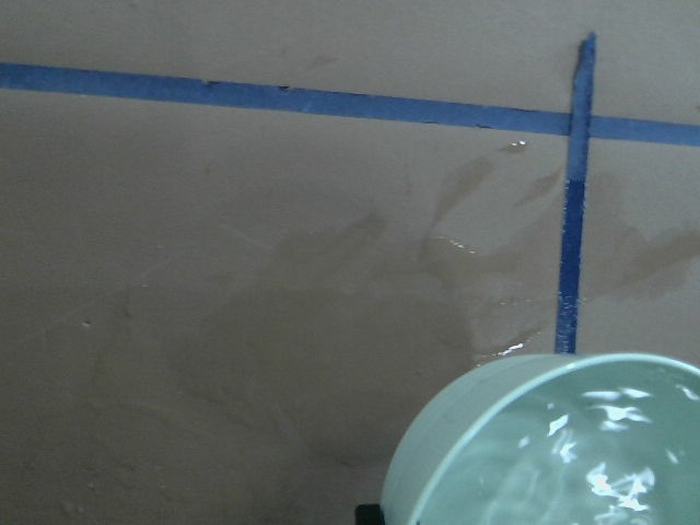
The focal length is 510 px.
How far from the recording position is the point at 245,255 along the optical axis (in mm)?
211

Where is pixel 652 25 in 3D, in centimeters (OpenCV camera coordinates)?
(13.7, -10.9, 23.0)

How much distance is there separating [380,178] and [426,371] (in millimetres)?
88

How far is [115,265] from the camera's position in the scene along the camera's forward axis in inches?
8.01

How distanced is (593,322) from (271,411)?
153 millimetres

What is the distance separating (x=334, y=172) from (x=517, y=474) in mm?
135

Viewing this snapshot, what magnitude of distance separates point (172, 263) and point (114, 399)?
0.060m

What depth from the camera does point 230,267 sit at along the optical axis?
0.211 meters

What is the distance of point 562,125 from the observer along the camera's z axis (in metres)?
0.228

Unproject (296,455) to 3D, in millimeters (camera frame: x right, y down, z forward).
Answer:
(-23, 82, 220)

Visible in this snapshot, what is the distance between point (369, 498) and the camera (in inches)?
8.98

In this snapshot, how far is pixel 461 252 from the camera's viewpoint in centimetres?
22.6

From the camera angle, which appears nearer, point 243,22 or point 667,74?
point 243,22

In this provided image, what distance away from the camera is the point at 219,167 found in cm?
20.7

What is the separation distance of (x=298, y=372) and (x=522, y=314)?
0.344 feet

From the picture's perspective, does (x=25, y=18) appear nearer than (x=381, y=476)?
Yes

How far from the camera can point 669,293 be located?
244 millimetres

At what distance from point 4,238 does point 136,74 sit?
0.082 m

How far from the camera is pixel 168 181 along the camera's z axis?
204 mm

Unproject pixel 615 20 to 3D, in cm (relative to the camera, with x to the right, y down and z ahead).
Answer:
(11.9, -11.0, 22.7)
